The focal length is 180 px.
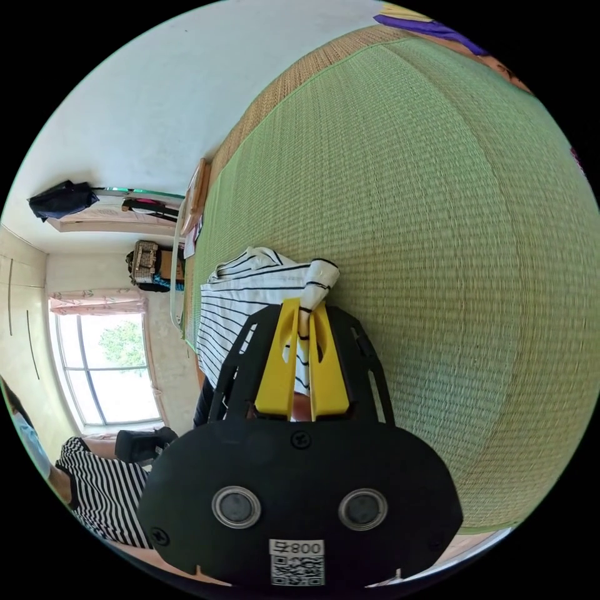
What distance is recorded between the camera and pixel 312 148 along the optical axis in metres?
0.197

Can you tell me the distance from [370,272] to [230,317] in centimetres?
31.4

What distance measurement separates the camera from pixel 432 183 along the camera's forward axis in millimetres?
100

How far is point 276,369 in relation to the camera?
0.239 ft

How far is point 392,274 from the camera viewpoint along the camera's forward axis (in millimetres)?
133

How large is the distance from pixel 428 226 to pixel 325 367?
13.1 centimetres

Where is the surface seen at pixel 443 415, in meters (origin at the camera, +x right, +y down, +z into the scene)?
(0.110, 0.087, 0.094)

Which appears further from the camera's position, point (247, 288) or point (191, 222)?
point (191, 222)

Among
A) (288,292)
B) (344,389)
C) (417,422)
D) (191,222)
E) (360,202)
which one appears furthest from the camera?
(191,222)

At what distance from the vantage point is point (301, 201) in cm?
21.4

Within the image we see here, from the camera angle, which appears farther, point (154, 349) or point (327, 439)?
point (154, 349)

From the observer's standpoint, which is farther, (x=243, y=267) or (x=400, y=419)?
(x=243, y=267)

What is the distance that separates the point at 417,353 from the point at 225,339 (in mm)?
378

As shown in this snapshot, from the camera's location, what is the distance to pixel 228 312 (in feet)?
1.224

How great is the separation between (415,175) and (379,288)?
0.110m

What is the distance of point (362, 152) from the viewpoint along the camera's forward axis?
0.144 meters

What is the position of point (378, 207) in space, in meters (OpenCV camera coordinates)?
(0.070, -0.090, 0.139)

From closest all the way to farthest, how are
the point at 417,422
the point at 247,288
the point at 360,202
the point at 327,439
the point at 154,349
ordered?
the point at 327,439 < the point at 417,422 < the point at 360,202 < the point at 247,288 < the point at 154,349

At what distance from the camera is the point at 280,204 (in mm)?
248

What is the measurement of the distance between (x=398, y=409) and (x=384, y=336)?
0.217ft

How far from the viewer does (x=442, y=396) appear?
98 mm

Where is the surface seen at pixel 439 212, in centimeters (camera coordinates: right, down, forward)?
(10.7, -7.2, 10.0)

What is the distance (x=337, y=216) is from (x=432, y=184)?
0.102 metres
